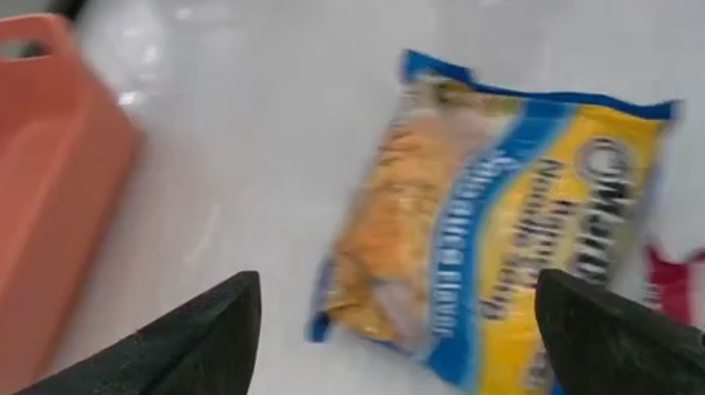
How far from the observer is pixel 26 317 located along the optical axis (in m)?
0.23

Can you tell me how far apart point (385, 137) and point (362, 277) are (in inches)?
2.45

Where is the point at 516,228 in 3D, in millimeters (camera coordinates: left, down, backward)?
(-60, 11, -182)

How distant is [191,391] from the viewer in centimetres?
7.2

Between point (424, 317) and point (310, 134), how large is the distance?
13.1cm

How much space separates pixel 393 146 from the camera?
211mm

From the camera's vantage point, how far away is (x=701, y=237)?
0.18 m

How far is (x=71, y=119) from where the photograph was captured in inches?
13.17

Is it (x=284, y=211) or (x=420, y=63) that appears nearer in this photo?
(x=420, y=63)

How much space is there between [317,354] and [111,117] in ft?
0.58

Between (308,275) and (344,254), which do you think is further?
(308,275)

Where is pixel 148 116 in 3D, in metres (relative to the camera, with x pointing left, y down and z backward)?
(0.132, -0.053, -0.326)

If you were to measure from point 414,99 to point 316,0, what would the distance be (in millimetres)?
146

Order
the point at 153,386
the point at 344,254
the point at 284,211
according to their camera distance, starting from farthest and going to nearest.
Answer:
the point at 284,211 > the point at 344,254 > the point at 153,386

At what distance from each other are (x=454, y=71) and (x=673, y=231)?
109 mm

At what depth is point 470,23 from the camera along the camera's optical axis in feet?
0.90

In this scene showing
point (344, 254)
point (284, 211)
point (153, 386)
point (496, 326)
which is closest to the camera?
point (153, 386)

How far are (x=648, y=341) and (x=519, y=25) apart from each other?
0.737 feet

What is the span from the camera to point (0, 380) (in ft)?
0.76

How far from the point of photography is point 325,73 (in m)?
0.29

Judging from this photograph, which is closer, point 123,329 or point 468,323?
point 468,323

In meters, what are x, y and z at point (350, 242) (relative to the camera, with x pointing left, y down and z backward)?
(0.001, 0.018, -0.199)

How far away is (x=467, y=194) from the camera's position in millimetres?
193
